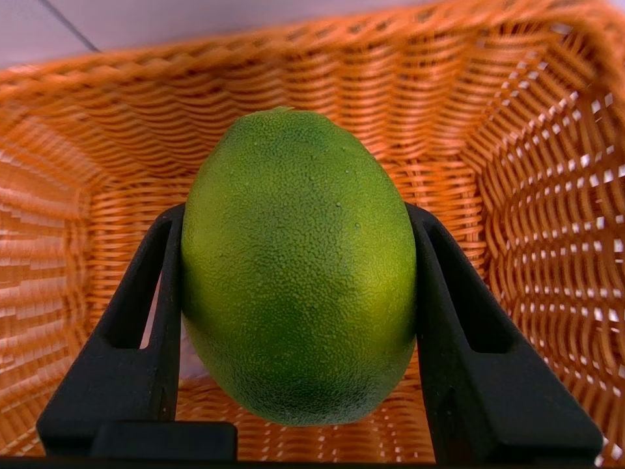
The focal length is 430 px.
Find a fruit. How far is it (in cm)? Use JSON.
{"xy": [299, 249], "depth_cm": 9.7}
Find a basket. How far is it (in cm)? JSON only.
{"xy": [495, 95], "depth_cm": 18.9}
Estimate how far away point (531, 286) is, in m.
0.198
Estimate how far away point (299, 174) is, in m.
0.104
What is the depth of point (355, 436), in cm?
18.9
